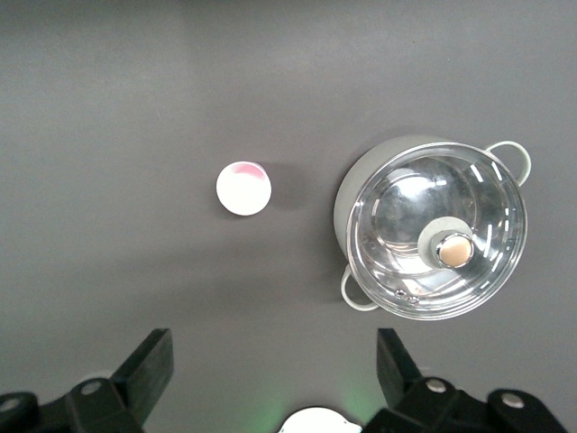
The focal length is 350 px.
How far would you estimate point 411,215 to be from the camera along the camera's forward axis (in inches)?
21.30

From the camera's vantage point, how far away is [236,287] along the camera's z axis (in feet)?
2.05

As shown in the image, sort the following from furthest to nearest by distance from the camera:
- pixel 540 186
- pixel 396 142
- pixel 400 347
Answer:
pixel 540 186, pixel 396 142, pixel 400 347

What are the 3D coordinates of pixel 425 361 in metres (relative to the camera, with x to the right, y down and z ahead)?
(0.261, 0.277, 0.669)

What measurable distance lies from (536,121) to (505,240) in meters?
0.22

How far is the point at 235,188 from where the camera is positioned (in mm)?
501

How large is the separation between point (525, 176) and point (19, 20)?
2.463 feet

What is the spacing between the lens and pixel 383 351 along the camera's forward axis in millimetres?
136

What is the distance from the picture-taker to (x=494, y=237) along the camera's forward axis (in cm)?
50.4

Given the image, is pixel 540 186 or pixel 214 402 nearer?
pixel 540 186

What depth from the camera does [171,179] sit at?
572 mm

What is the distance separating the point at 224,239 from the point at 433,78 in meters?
0.42

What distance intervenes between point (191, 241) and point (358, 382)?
423 millimetres

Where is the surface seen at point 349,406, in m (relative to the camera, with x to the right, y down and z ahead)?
(0.117, 0.378, 0.695)

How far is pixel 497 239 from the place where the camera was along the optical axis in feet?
1.64

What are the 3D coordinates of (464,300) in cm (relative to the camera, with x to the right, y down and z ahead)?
(24.1, 11.5, 48.1)

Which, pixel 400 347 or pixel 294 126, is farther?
pixel 294 126

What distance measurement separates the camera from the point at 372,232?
551 millimetres

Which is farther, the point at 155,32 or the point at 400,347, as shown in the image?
the point at 155,32

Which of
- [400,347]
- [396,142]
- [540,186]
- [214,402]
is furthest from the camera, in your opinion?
[214,402]

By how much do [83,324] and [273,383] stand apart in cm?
37.4

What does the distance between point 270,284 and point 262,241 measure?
8.2 cm

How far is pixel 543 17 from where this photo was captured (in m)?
0.52
